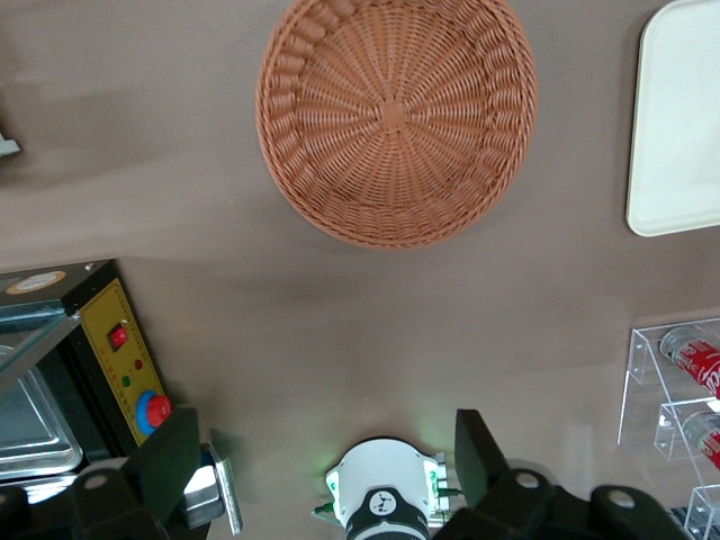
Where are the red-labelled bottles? They are in the clear rack at the right edge.
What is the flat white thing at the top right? It looks like a white tray with rounded corners.
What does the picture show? A robot gripper is over a grey-brown surface with a woven basket, a white tray, a black and yellow machine, a white robot-like device and red-labelled bottles in a clear rack.
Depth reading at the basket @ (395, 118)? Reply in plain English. Approximately 49.7 cm.
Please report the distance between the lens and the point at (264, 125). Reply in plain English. 45.5 cm, roughly.
